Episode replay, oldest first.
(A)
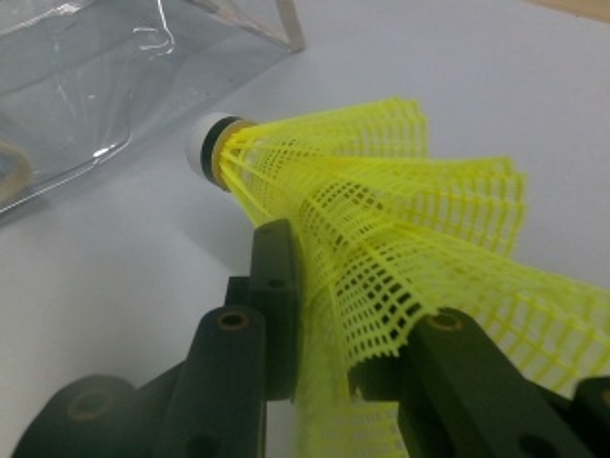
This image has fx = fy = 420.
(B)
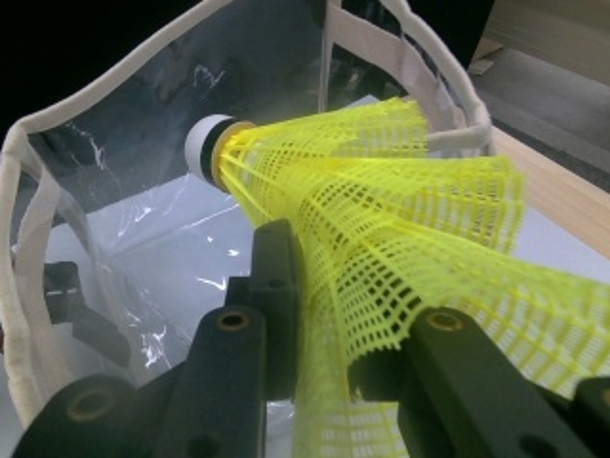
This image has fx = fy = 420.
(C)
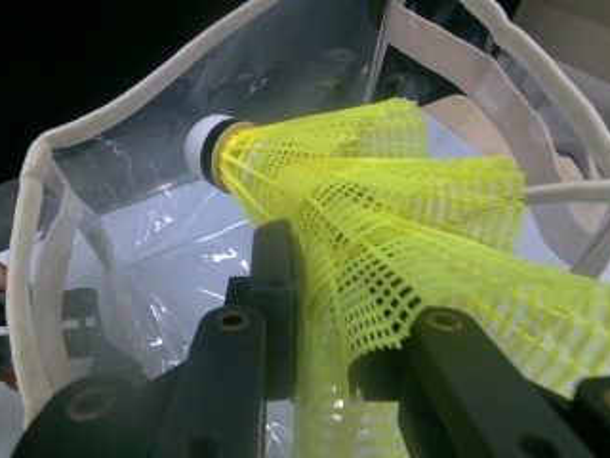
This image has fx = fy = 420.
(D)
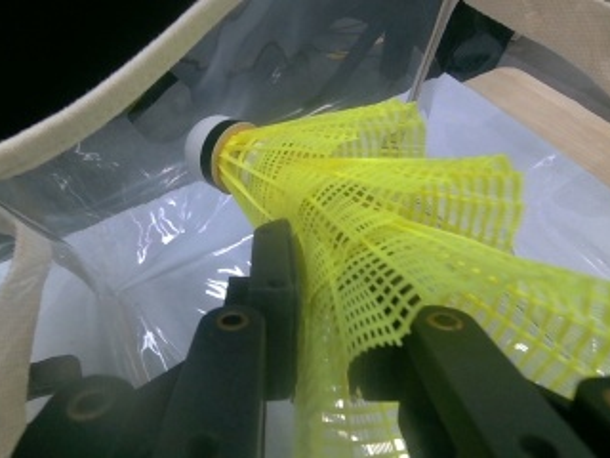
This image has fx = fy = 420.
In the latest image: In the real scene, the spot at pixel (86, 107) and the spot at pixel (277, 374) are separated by 79 millimeters, point to point.
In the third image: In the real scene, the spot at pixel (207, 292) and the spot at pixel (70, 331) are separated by 128 millimeters, point to point.
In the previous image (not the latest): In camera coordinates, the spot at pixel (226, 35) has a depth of 195 millimeters.
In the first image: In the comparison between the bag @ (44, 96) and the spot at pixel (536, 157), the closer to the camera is the spot at pixel (536, 157).
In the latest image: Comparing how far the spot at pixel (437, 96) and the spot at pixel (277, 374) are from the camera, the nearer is the spot at pixel (277, 374).
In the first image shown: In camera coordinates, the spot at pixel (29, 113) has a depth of 237 millimeters.
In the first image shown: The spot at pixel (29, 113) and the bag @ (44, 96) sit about 18 millimeters from each other.
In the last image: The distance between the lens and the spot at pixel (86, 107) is 99 millimeters.
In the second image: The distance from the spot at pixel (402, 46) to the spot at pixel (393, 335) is 230 millimeters.
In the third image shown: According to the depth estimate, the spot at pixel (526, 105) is 205 millimeters from the camera.
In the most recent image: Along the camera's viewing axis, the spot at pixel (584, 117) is 424 millimeters out.
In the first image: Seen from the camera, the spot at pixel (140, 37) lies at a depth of 287 millimeters.
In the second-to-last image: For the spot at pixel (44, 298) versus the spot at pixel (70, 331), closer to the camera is the spot at pixel (44, 298).
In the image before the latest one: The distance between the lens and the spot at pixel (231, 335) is 68 millimeters.
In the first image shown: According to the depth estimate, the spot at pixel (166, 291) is 163 millimeters from the camera.
